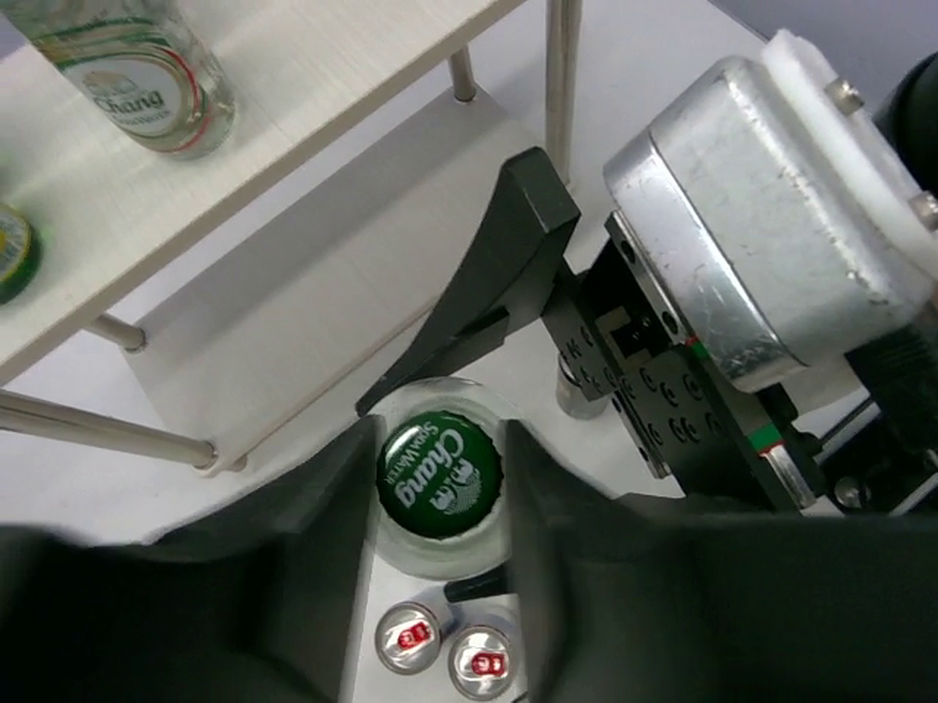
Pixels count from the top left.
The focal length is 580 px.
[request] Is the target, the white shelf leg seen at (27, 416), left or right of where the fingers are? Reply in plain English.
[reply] Relative to the gripper, the white shelf leg seen at (27, 416) is on the left.
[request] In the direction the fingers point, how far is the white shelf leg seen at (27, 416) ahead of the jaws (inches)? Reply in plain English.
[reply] The forward distance from the fingertips along the gripper's axis to the white shelf leg seen at (27, 416) is 4.7 inches.
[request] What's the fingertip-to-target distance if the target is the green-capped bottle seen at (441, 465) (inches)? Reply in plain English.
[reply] Measured from the fingertips, the green-capped bottle seen at (441, 465) is 1.0 inches away.
